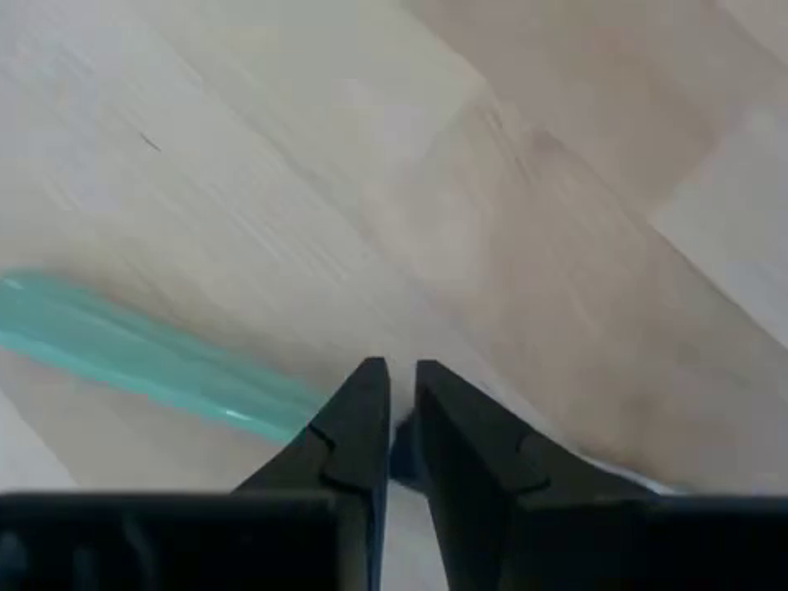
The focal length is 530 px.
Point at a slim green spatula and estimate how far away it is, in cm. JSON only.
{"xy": [137, 355], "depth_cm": 12.8}
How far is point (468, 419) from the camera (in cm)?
7.7
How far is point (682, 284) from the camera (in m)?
0.118
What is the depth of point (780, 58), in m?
0.119
